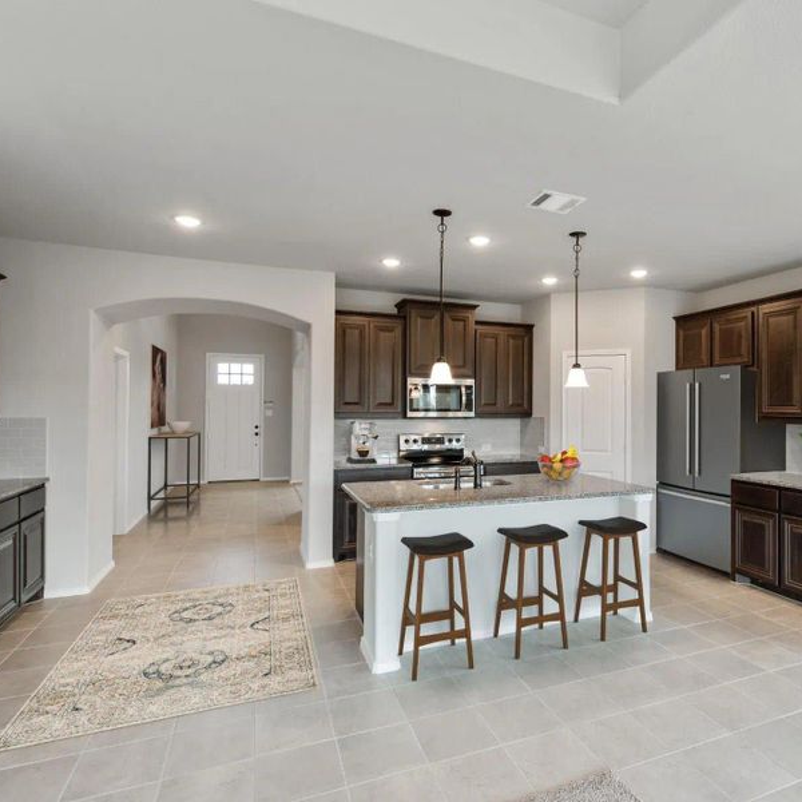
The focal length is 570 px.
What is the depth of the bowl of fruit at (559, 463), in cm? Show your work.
Endpoints: (540, 470), (580, 460)
Actual size ≈ 29.1 cm
Apparent size = sqrt((580 - 540)^2 + (470 - 460)^2) = 41 px
Distance = focal length * actual size / apparent size = 570 * 29.1 / 41 = 404.6 cm
